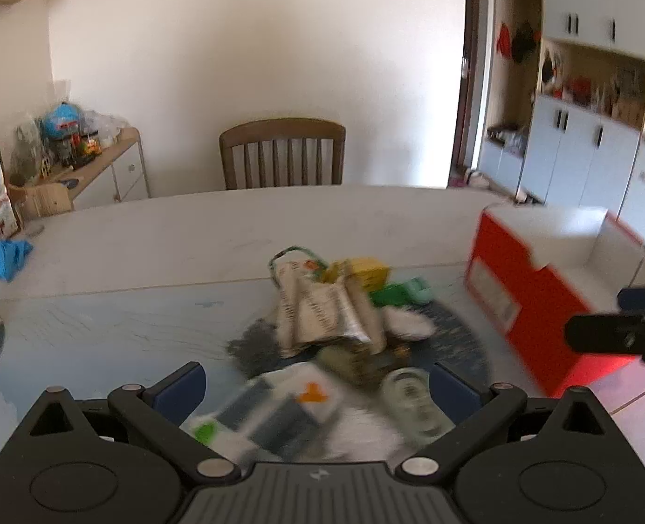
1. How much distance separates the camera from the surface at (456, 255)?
The depth is 49.7 centimetres.
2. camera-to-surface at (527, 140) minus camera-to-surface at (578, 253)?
Just about 175.4 centimetres.
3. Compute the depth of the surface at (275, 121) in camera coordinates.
That's 117.0 centimetres.
